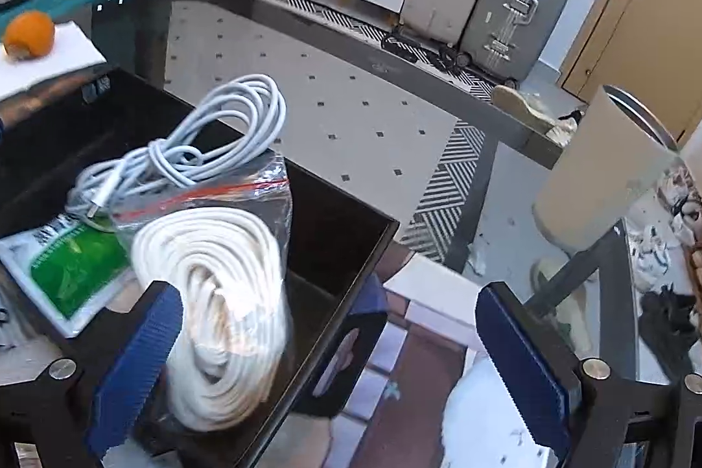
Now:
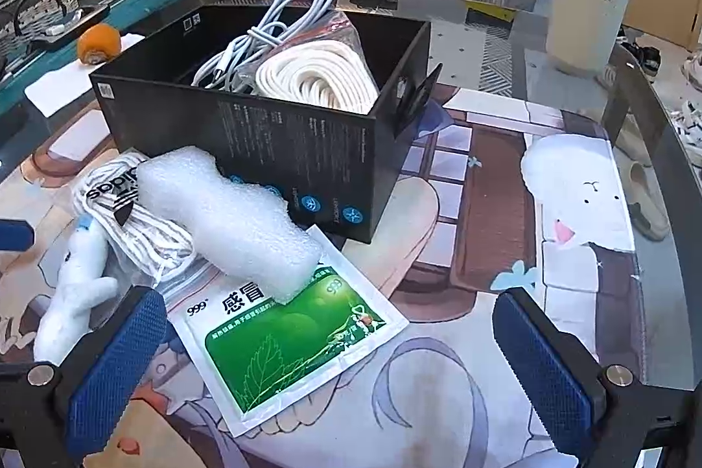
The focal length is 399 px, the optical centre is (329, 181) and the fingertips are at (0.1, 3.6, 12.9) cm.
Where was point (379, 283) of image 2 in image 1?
out of view
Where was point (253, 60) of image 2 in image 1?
[147, 192]
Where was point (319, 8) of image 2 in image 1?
[256, 144]
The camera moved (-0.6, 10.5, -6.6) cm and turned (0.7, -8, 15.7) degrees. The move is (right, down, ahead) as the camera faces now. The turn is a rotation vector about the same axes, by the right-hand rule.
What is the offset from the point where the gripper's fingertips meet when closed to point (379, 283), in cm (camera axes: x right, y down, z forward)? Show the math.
In image 1: out of view, so can't triangulate
Depth by eye: about 17.8 cm
Right of the camera: about 2.3 cm
Down from the camera: about 4.7 cm
From the fingertips = (right, down, depth) - fingertips = (2.3, 4.7, 17.8) - (0.1, 3.6, 12.9) = (2.2, 1.1, 4.9) cm
Would closing now pinch that exact spot? no
